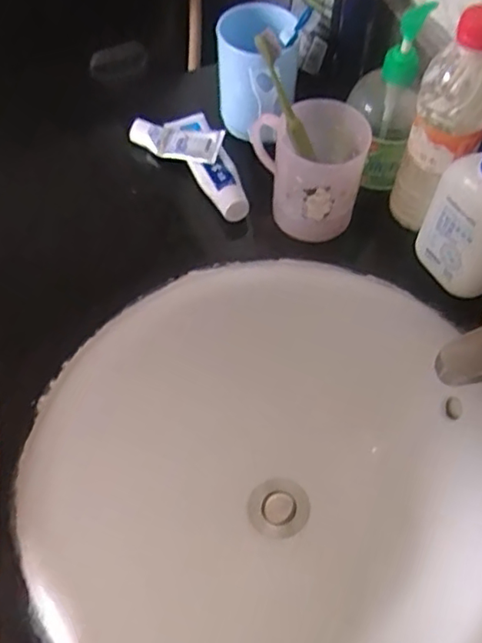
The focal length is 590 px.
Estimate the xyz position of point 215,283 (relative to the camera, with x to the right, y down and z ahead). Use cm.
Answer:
(-2.3, -3.5, 56.2)

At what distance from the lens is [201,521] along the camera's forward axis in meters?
0.573

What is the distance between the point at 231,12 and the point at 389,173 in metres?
0.220

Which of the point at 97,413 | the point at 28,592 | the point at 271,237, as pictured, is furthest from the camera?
the point at 271,237

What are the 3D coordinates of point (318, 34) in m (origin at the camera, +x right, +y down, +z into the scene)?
(0.086, -0.310, 0.670)

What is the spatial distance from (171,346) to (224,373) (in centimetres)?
5.8

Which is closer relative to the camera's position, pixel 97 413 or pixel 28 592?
pixel 28 592

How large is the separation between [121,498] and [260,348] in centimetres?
19.9

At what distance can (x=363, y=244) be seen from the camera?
0.656 metres

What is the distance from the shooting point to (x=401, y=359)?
0.536m

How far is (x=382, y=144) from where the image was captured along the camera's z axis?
1.908 feet

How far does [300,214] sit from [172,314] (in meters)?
0.155

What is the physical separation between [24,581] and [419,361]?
37.2cm

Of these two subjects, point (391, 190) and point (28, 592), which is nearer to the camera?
point (28, 592)

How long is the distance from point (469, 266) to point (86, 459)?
0.398m

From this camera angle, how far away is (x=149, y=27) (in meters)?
0.895

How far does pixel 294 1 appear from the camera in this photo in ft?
2.233

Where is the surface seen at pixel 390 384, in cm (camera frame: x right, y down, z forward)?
(14.1, 5.9, 54.5)

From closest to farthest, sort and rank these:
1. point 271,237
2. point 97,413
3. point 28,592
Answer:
point 28,592 → point 97,413 → point 271,237

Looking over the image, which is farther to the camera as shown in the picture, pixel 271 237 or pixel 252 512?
pixel 271 237

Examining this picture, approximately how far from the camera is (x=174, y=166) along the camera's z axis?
0.662m

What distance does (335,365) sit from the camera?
0.560m

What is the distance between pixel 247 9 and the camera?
60.3 cm
